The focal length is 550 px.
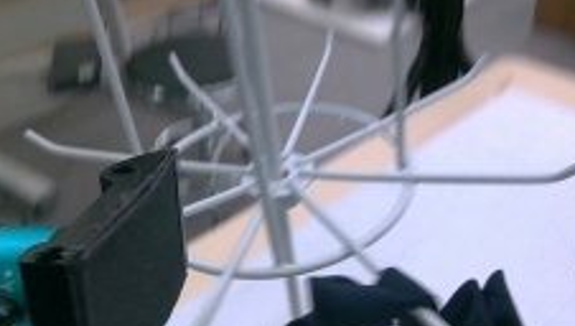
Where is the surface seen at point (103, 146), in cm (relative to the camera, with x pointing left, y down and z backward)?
(58.3, -5.3, -181.3)

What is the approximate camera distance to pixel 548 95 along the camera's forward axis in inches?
25.41

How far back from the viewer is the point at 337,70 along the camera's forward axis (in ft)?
7.101

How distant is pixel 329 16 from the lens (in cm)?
250.0

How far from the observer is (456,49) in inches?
59.96

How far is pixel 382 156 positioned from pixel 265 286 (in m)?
0.210

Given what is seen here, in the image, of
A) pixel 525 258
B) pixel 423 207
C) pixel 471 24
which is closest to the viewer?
pixel 525 258

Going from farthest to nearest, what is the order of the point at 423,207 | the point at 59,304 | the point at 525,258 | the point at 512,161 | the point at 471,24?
the point at 471,24, the point at 512,161, the point at 423,207, the point at 525,258, the point at 59,304

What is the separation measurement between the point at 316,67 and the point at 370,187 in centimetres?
168.2

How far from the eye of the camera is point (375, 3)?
2.495 meters

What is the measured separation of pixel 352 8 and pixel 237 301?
7.501 ft

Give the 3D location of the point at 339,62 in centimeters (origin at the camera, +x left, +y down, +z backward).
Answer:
(-21.5, -40.5, -221.6)

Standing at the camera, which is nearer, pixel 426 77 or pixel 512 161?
pixel 512 161

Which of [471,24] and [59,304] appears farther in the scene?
[471,24]

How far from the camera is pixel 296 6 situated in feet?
8.694

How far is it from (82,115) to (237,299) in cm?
170.7

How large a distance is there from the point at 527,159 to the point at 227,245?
30.1 centimetres

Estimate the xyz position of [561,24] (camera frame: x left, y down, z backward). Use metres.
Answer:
(-1.122, -0.569, -2.169)

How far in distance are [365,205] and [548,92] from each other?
31.7 cm

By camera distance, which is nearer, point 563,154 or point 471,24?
point 563,154

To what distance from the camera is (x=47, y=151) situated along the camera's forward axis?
5.931 feet

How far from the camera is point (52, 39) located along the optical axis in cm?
181.1

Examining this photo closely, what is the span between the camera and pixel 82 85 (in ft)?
7.041
